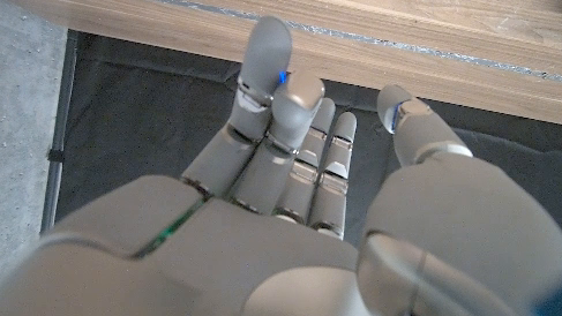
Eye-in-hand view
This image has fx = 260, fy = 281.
Query: How far is the spot at pixel 457,40 from where the picture was taken?
Result: 295 mm
Query: Estimate the camera's range to the spot at pixel 20,23.
Result: 547 mm
Query: Please determine how far apart the spot at pixel 67,43 and the spot at pixel 394,164 are.
Result: 807 mm
Query: Please compare the spot at pixel 425,37 and the spot at pixel 67,43 and say which is nearer to the camera.
Result: The spot at pixel 425,37
Query: Has the spot at pixel 394,164 got more than 2000 mm of space between it and the camera? Write 1 for yes and 0 for no.
Result: 0
Query: From the spot at pixel 130,118, how far is the spot at pixel 20,23?
Result: 231 mm
Query: the depth at the spot at pixel 482,126?
Result: 585 mm
Query: Checking: how far is the spot at pixel 130,118 from my camera right now?
Result: 634 mm
